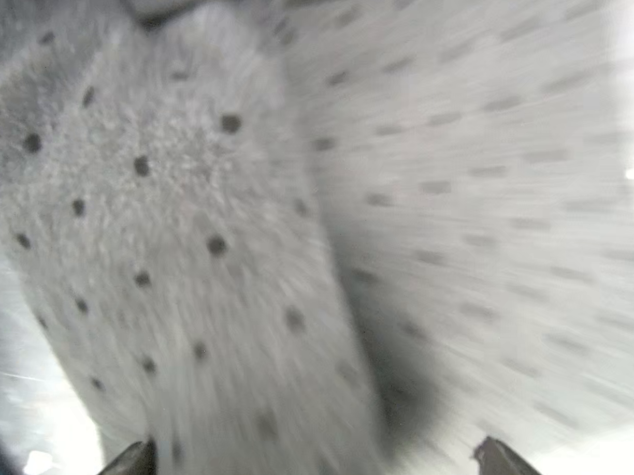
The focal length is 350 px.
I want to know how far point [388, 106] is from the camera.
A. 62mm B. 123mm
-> B.
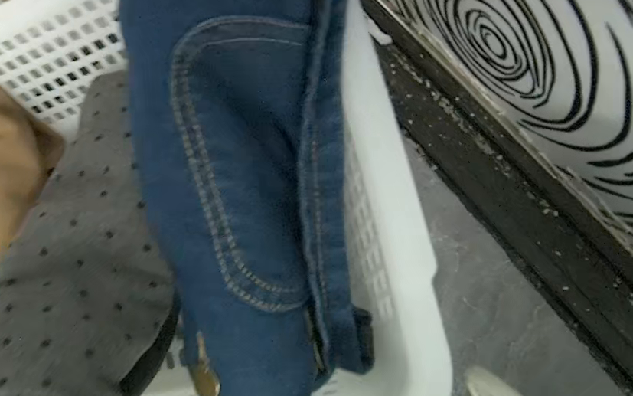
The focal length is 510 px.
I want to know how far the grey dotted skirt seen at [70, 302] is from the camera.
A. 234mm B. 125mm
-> A.
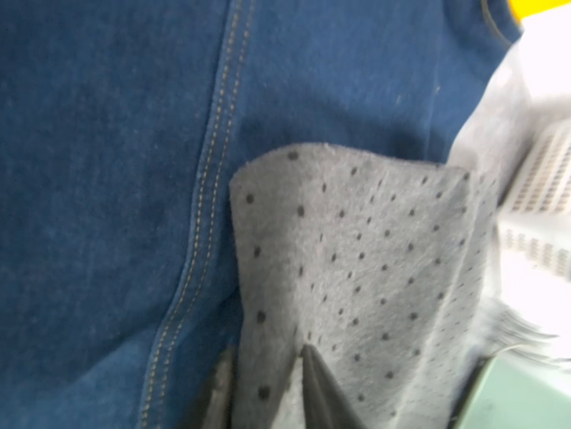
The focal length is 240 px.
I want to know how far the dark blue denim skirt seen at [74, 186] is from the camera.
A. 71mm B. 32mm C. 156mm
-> A.
